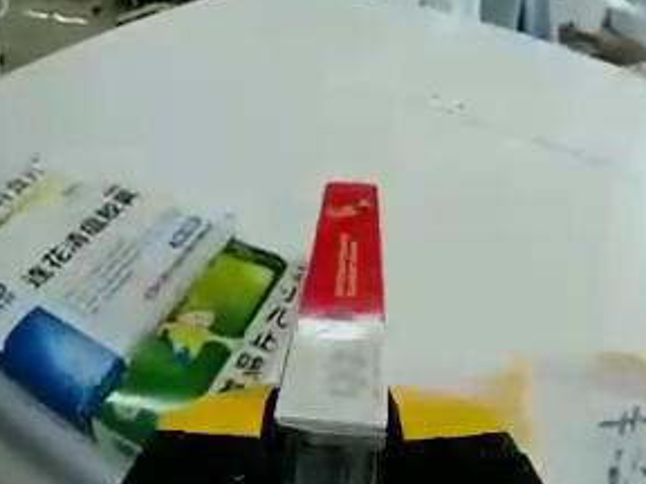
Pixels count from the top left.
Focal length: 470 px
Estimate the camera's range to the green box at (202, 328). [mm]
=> 190
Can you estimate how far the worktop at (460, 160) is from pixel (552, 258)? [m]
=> 0.146
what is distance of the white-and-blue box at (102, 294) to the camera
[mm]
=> 188
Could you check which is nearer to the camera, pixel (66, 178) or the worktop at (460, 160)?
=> pixel (66, 178)
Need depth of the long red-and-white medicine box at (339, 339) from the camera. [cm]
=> 11.8
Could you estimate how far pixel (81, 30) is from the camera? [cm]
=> 265.7
